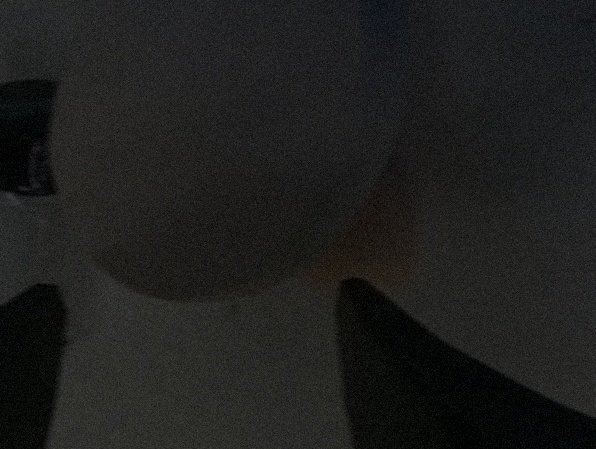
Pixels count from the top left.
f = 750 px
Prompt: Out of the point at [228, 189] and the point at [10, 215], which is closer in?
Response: The point at [228, 189]

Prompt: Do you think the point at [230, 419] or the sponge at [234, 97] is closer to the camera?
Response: The sponge at [234, 97]

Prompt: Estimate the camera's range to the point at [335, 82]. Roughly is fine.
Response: 133 mm

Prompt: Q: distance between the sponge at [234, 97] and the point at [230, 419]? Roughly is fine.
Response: 144 mm

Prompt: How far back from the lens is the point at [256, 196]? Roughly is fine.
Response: 141 mm

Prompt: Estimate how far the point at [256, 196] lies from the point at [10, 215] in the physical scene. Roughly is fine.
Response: 96 mm

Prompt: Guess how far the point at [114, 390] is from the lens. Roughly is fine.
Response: 273 mm

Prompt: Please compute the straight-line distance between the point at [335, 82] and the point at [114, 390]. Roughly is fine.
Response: 180 mm

